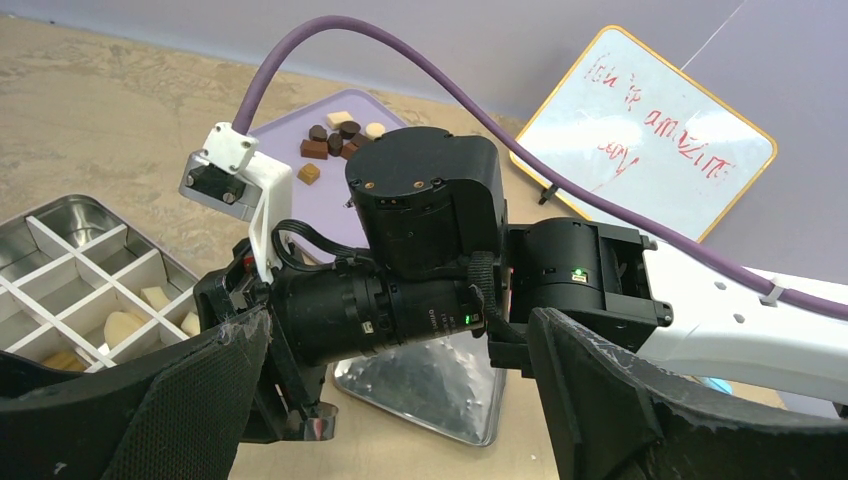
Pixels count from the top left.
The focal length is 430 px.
Prompt: How far are the tips of the gripper jaws from the lilac tray @ <322, 197> (cm)? Digits only.
Response: 43.1

